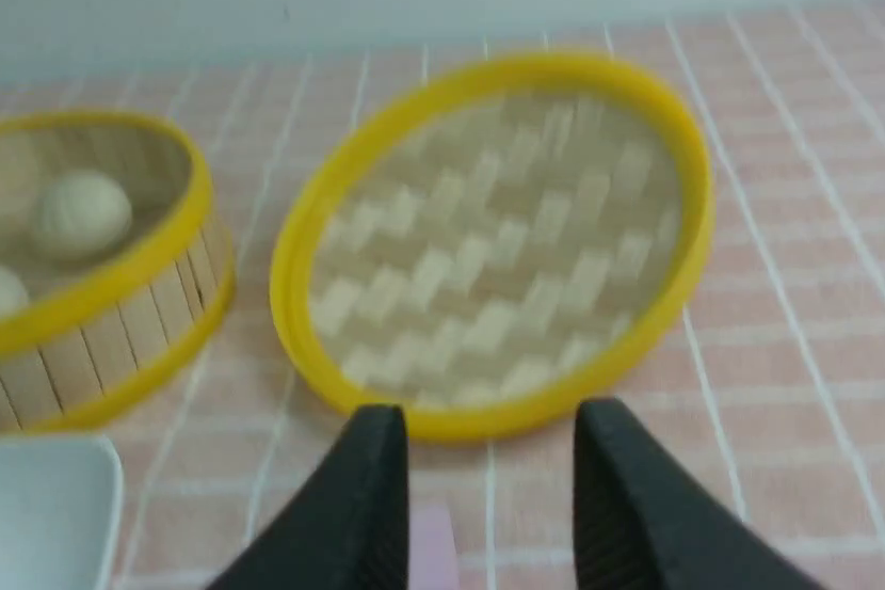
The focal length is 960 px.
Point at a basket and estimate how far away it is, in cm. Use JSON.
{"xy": [495, 239], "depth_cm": 50.0}
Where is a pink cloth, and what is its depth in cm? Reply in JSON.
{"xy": [433, 561], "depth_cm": 32.7}
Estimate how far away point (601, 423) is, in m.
0.107
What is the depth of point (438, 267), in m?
0.500
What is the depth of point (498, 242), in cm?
49.9
